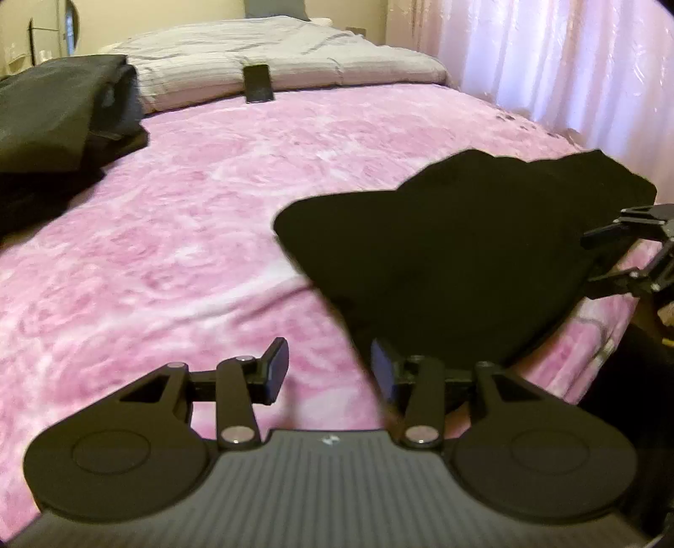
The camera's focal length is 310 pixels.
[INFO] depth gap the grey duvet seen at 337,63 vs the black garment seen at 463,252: 58.3 cm
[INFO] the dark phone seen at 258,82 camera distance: 75.5 cm
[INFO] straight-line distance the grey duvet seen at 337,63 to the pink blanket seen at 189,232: 85.6 cm
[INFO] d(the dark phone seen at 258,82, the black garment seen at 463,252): 80.9 cm
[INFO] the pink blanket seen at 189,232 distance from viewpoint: 29.8 cm
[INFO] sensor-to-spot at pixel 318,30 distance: 127.2 cm
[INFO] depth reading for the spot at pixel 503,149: 57.6 cm
